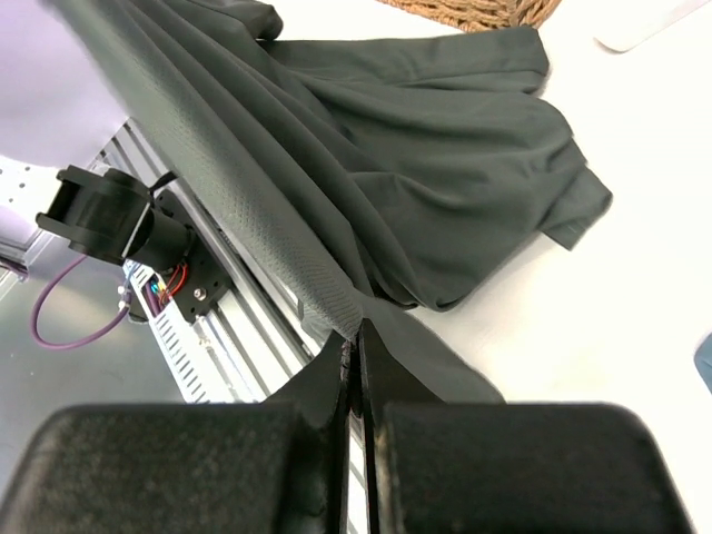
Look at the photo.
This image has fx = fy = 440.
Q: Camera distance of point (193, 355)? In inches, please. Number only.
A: 18.5
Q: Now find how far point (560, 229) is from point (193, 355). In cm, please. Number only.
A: 38.1
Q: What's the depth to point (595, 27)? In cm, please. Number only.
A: 37.9
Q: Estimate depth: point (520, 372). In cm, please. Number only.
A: 31.9
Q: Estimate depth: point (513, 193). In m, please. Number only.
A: 0.338
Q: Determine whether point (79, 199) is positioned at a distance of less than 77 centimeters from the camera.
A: yep
